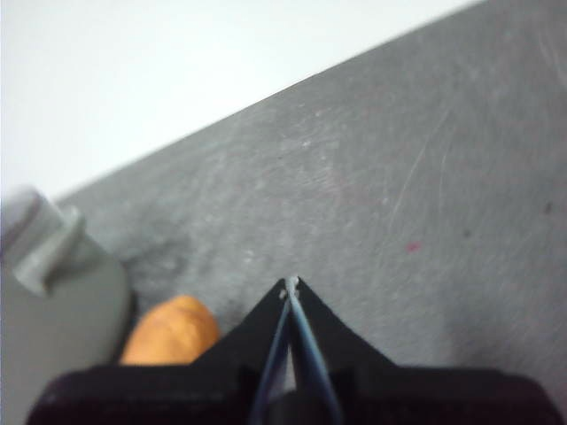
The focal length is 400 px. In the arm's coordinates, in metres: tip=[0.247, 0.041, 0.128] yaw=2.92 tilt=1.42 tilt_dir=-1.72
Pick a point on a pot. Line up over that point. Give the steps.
Pot: at (53, 302)
Spot straight below the gripper: below the picture
Gap right in the picture: about -0.213 m
Gap up in the picture: about 0.123 m
Picture right, in the arm's axes = (cos(yaw), sin(yaw)) = (cos(2.92), sin(2.92)) = (-0.976, 0.220)
Picture up, in the arm's axes = (-sin(yaw), cos(yaw)) = (-0.220, -0.976)
Move = gap right * picture right + gap up * picture up = -0.213 * (-0.976, 0.220) + 0.123 * (-0.220, -0.976) = (0.181, -0.167) m
Goal = tip + move = (0.247, 0.041) + (0.181, -0.167) = (0.428, -0.126) m
Length of the move = sqrt(0.181^2 + (-0.167)^2) = 0.246 m
Lined up to begin with (within 0.02 m)? 0.246 >= 0.02, so no
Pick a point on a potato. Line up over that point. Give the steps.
Potato: at (173, 332)
Spot straight below the gripper: below the picture
Gap right in the picture: about -0.120 m
Gap up in the picture: about 0.085 m
Picture right, in the arm's axes = (cos(yaw), sin(yaw)) = (cos(2.92), sin(2.92)) = (-0.976, 0.220)
Picture up, in the arm's axes = (-sin(yaw), cos(yaw)) = (-0.220, -0.976)
Move = gap right * picture right + gap up * picture up = -0.120 * (-0.976, 0.220) + 0.085 * (-0.220, -0.976) = (0.098, -0.109) m
Goal = tip + move = (0.247, 0.041) + (0.098, -0.109) = (0.345, -0.068) m
Length of the move = sqrt(0.098^2 + (-0.109)^2) = 0.147 m
Lined up to begin with (within 0.02 m)? 0.147 >= 0.02, so no
